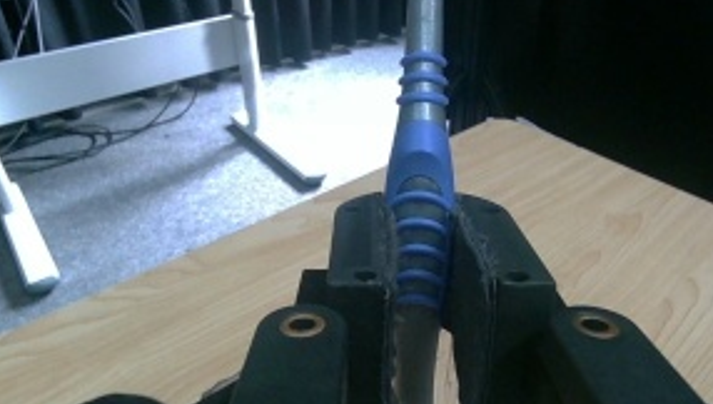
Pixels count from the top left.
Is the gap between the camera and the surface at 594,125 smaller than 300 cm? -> yep
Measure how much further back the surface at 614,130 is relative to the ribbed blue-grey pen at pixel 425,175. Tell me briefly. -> Roughly 119.3 cm.
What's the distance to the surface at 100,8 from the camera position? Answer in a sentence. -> It's about 180.5 cm away.
